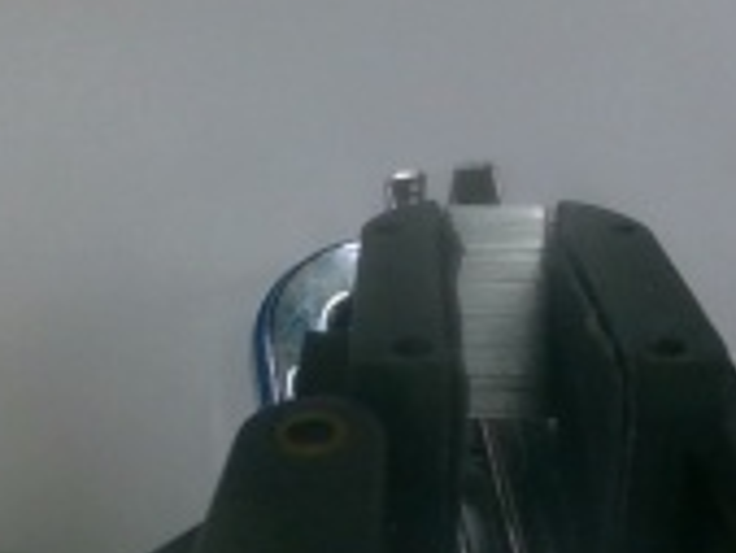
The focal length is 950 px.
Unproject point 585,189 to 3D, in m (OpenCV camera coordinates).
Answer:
(0.039, -0.016, 0.167)

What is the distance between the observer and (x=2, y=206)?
168mm

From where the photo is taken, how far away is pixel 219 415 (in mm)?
151

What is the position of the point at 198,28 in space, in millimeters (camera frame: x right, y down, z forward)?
(-33, -49, 184)

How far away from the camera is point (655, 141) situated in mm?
171

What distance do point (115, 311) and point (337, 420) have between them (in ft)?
0.312

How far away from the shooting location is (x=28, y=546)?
144mm

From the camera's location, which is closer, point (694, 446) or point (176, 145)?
point (694, 446)

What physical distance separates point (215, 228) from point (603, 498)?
0.101 m

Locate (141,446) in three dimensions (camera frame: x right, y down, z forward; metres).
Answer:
(-0.035, 0.026, 0.149)

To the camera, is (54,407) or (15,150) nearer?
(54,407)

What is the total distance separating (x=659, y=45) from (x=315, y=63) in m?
0.067

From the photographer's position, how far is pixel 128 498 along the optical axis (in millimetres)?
146

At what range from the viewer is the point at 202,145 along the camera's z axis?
0.172 meters

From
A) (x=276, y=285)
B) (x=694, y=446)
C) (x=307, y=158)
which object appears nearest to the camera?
(x=694, y=446)

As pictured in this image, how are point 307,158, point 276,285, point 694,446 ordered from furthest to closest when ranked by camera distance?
point 307,158
point 276,285
point 694,446

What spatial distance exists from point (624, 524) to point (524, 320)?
2.8 cm

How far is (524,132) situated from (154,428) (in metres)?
0.082

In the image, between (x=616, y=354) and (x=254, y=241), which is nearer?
(x=616, y=354)

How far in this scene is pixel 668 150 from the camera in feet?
0.558

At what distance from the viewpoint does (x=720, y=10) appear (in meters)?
0.184

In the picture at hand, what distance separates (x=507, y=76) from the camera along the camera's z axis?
0.177 m

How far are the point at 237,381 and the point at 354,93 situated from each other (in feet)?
0.193
